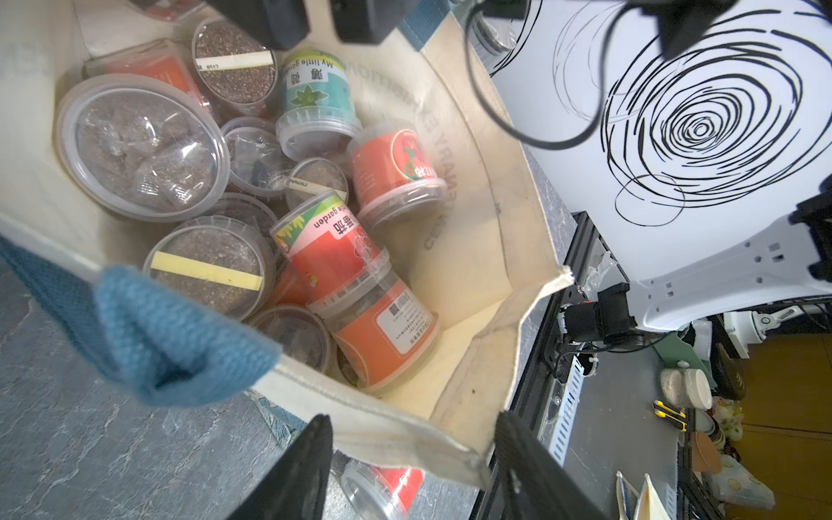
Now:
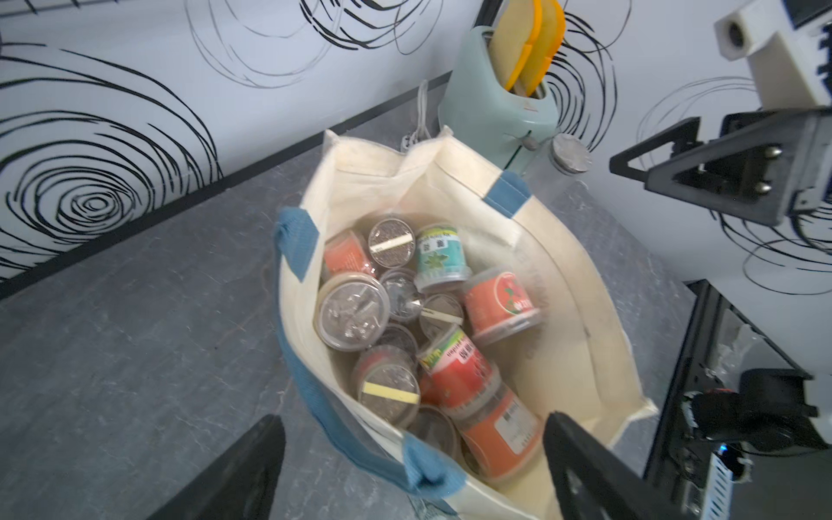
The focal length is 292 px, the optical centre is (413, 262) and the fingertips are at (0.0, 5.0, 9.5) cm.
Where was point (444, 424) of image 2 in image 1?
[315, 330]
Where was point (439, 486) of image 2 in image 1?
[196, 375]
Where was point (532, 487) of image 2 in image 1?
[417, 388]
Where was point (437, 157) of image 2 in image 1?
out of view
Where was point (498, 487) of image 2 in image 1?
[375, 394]
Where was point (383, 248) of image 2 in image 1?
[220, 67]
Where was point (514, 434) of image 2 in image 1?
[401, 330]
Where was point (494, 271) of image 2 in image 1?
[392, 126]
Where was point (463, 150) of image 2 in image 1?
out of view
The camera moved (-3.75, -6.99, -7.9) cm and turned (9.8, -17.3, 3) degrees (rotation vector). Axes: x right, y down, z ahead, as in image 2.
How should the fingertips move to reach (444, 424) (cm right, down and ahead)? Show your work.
Match in image 1: (315, 330)
Lens distortion: small, but non-square pixels can throw off triangulation
Depth by eye ≈ 31.1 cm
Right of the camera ≈ 3.3 cm
Down from the camera ≈ 16.1 cm
From the fingertips = (right, down, depth) − fingertips = (3.3, 16.1, 31.1) − (0.0, 5.0, 9.5) = (3.3, 11.1, 21.6) cm
Would closing now pinch that exact spot? no
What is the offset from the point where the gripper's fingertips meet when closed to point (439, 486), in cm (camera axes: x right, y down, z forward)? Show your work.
Match in image 1: (196, 375)
Lens distortion: small
With the camera's turn undone = (196, 375) rotated by (-9.8, 17.3, -3) degrees = (306, 422)
Parallax in x = 306 − 439 = -133 px
Pixels from centre = 306 − 413 = -107 px
Depth = (focal length × move right − pixels from centre × move ahead) ÷ parallax = (292 × (-3.75) − (-107) × (-7.9)) ÷ (-133) = (-1095 − 845.3) ÷ (-133) = -1940.3 ÷ (-133) = 14.6 cm
Right of the camera ≈ 1.3 cm
Down from the camera ≈ 10.5 cm
From the fingertips = (right, down, depth) − fingertips = (1.3, 10.5, 14.6) − (0.0, 5.0, 9.5) = (1.3, 5.5, 5.1) cm
Would closing now pinch that exact spot? no
